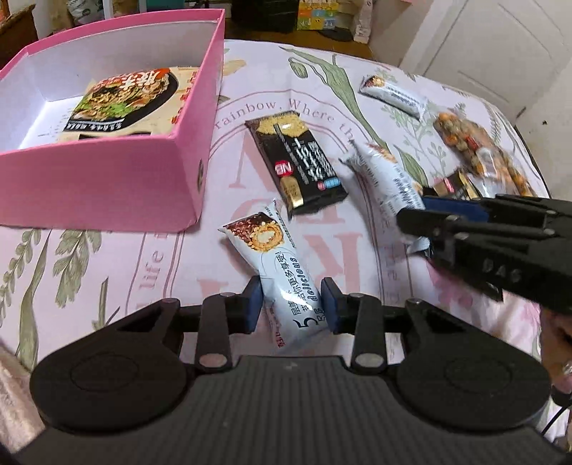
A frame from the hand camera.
From this vantage point, how far off is the black cracker pack seen at column 297, row 165 (inches)? Round it. Tell me briefly. Its depth is about 9 inches.
Given 2 inches, is the pink box seen at column 107, row 186 nearer the camera than that? Reply YES or NO. NO
How much farther off is pixel column 126, row 61 than pixel column 375, row 353 (inches)? Round it. Tell me briefly. Something like 7 inches.
What's the camera depth reading for pixel column 353, row 82 (inches)? Round it. Tell me briefly. It's roughly 14 inches from the lens.
Is pixel column 178, row 20 more than 20 inches from where the picture was taken? Reply YES or NO. NO
distance camera the white snack bar seen at column 275, row 258
(in inches) Round it. Tell me briefly. The camera is 6 inches from the white snack bar seen at column 275, row 258.
How far from the camera would you say the noodle packet seen at column 129, row 97 is (inches)? Round it. Tell me briefly. Somewhere near 8 inches.
